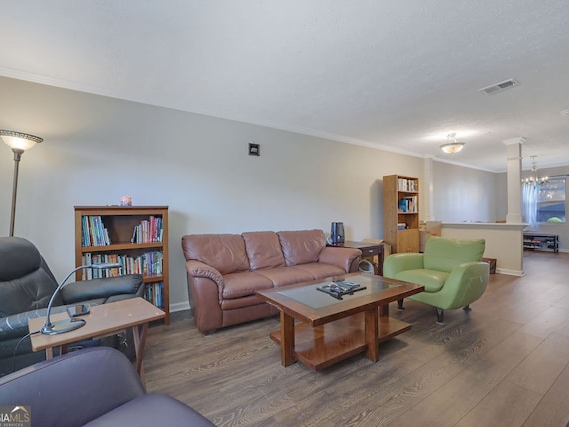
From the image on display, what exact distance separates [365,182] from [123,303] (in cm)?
437

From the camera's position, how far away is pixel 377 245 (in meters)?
4.13

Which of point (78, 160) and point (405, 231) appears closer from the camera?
point (78, 160)

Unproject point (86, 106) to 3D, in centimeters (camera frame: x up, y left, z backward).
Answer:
(110, 203, -276)

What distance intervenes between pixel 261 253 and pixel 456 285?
6.95 ft

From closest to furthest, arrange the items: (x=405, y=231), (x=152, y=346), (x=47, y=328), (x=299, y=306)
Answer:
(x=47, y=328), (x=299, y=306), (x=152, y=346), (x=405, y=231)

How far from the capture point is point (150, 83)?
271cm

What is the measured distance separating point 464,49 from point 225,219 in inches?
117

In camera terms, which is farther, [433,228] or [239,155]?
[433,228]

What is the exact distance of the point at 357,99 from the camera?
3091mm

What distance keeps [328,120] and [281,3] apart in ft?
7.36

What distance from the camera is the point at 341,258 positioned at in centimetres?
342

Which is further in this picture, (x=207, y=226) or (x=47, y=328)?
(x=207, y=226)

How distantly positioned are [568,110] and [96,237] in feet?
18.6

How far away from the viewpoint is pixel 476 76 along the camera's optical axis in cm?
253

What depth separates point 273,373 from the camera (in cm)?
190

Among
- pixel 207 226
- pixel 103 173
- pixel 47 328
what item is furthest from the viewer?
pixel 207 226

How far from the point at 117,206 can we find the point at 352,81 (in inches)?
104

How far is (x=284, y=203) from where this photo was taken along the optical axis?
159 inches

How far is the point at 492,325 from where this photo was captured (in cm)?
260

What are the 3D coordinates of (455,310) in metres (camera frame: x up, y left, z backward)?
(-1.12, -1.97, -3.05)

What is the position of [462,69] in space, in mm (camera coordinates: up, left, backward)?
(1312, -1622, -2410)

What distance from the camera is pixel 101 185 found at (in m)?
2.82
